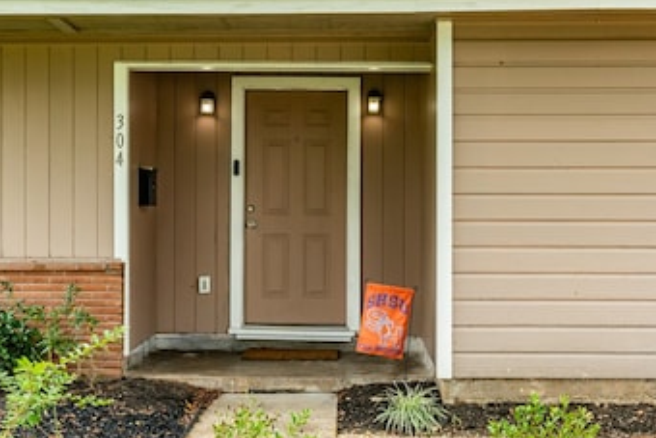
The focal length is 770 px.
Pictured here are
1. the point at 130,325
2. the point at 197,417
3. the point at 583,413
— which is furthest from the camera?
the point at 130,325

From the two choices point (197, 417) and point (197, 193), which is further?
point (197, 193)

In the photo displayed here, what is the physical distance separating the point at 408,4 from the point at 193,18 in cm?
146

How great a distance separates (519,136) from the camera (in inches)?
187

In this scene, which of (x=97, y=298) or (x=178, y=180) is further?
(x=178, y=180)

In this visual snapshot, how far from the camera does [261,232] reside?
6347 mm

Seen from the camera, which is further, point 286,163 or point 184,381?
point 286,163

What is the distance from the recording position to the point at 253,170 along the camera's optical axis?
6.32 metres

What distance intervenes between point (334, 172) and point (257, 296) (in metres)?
1.20

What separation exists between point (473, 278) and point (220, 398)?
182cm

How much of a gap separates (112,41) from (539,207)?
3087 mm

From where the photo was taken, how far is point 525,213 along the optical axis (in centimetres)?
476

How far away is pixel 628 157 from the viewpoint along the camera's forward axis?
474cm

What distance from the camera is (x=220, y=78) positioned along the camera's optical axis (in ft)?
20.6

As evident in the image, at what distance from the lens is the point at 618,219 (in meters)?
4.75

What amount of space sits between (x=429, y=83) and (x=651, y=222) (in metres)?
1.73

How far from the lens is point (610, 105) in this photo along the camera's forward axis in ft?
15.5

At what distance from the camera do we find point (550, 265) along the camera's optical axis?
4.76 metres

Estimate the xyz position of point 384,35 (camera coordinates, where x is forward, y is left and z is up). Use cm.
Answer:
(542, -40, 130)

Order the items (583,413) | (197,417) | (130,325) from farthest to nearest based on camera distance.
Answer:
(130,325) → (197,417) → (583,413)

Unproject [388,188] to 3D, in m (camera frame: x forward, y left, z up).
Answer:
(6.24, -0.49, 0.25)

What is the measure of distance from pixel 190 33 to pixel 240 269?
1.97m

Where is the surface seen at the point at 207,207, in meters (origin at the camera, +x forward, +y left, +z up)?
(6.29, 0.99, 0.10)
